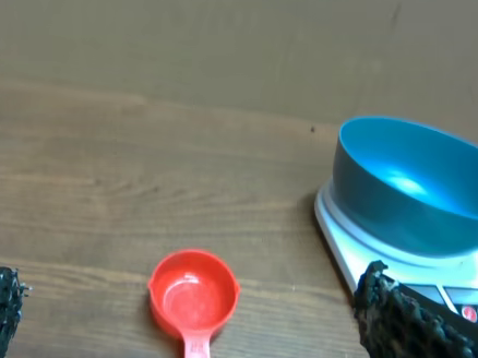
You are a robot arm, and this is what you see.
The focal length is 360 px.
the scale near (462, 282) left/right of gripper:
right
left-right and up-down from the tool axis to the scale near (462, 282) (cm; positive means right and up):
23.8, -16.0
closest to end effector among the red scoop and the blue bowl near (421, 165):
red scoop
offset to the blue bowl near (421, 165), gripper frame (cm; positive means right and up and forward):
25.5, -10.4, 28.1
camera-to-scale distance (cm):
31.0
